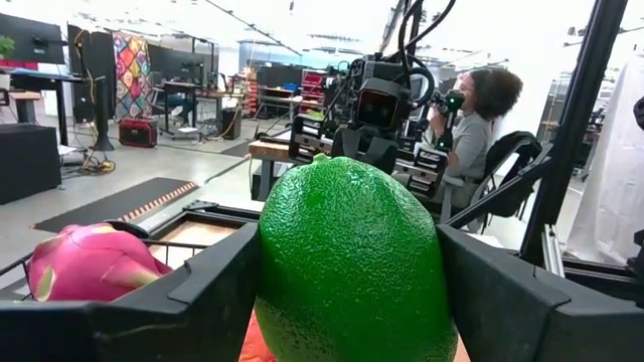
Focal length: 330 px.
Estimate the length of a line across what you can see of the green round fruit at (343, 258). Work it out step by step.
True span ≈ 5.1 cm
Edges: (262, 258), (440, 258)
Apparent span = 440 - 262 = 178 px
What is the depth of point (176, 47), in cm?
511.7
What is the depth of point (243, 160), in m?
4.399
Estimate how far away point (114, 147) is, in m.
4.461
